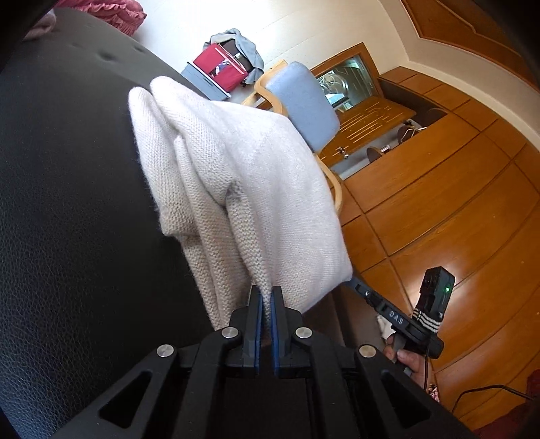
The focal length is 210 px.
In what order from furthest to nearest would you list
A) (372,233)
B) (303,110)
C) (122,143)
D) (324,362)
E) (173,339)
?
(372,233)
(303,110)
(122,143)
(173,339)
(324,362)

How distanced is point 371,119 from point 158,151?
2803 mm

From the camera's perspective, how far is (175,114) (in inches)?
4.65

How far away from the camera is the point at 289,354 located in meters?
0.07

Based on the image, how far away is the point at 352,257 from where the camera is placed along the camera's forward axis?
53.83 inches

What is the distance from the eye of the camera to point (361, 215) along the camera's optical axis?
4.712 ft

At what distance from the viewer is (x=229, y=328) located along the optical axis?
81 millimetres

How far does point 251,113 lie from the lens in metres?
0.21

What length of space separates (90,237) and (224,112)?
0.577 feet

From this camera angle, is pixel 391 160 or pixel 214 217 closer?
pixel 214 217

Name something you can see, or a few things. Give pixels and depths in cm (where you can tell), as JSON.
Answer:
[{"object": "black leather seat", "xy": [67, 203]}, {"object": "grey bin", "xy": [205, 82], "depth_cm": 149.5}, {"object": "cream knit sweater", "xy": [243, 176]}]

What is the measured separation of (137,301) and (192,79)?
2.12m

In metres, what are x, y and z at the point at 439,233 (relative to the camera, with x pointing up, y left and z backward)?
(0.020, -1.114, -0.986)

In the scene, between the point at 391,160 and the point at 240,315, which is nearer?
the point at 240,315

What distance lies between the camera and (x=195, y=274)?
0.366 feet

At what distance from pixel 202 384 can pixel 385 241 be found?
1453 mm

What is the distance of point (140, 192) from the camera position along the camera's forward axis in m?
0.11

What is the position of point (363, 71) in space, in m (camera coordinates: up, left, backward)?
(2.287, -1.365, -1.947)
